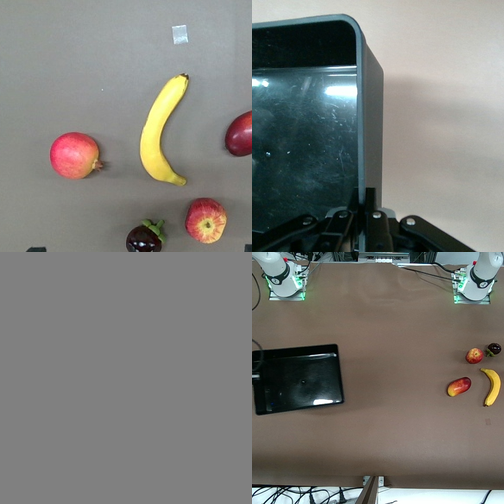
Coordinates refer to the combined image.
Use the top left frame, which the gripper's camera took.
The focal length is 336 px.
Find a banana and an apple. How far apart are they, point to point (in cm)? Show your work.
Banana: at (159, 131), depth ≈ 55.8 cm
Apple: at (207, 220), depth ≈ 53.5 cm
Difference in the image plane ≈ 16.1 cm
Depth difference = 55.8 − 53.5 = 2.3 cm
Total distance = √(difference in the image plane² + depth difference²) = √(16.1² + 2.3²) = 16.3 cm
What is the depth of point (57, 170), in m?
0.54
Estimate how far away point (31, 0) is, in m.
0.57
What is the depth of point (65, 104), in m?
0.58
